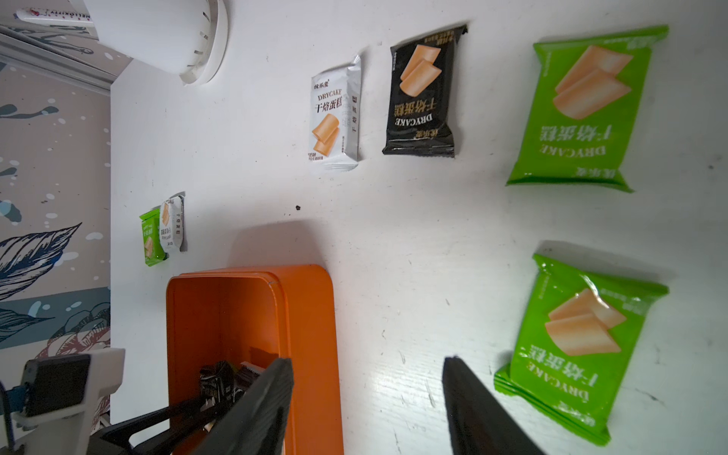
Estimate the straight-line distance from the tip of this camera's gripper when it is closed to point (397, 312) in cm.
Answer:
10.4

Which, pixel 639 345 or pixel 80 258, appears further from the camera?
pixel 80 258

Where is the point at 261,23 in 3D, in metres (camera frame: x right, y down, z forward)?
(-0.118, -0.215, 0.291)

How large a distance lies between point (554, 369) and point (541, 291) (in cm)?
3.7

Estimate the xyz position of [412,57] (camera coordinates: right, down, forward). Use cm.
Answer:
(3.3, -10.9, 17.8)

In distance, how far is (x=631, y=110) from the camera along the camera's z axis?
0.120 m

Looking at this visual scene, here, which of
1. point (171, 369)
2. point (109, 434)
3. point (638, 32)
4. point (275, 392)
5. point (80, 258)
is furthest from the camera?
point (80, 258)

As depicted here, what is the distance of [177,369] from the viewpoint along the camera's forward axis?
270mm

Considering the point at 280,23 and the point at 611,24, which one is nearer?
the point at 611,24

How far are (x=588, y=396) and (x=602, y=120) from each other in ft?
0.416

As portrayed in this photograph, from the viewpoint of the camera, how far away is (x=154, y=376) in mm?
422

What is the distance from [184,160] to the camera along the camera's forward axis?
0.382 metres

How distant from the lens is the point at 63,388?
15.9 cm

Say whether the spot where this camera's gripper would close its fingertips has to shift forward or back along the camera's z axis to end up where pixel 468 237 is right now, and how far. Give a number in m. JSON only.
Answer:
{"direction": "forward", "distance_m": 0.074}

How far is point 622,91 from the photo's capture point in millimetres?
121

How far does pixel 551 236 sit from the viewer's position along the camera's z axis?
0.480 ft

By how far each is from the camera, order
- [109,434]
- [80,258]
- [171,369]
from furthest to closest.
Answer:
1. [80,258]
2. [171,369]
3. [109,434]

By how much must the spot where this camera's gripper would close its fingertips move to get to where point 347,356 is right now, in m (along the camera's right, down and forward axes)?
(-0.015, 0.054, 0.124)

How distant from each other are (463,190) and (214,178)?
0.313 metres

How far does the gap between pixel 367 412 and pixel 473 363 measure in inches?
3.87

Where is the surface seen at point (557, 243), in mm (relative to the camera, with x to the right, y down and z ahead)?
(109, 10, 145)

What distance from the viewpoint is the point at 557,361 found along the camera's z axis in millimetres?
132

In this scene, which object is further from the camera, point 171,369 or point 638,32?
point 171,369

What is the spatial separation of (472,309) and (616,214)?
0.294ft

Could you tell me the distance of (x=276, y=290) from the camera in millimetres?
182

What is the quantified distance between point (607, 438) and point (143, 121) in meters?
0.684

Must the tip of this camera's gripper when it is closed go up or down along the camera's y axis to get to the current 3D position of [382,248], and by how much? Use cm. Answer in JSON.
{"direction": "up", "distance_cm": 3.3}
